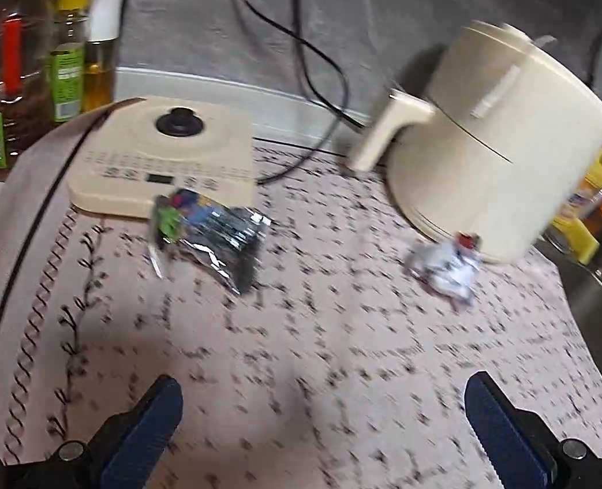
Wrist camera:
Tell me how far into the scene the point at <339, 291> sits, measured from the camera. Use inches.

11.6

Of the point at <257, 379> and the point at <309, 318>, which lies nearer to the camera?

point at <257, 379>

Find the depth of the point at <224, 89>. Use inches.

17.5

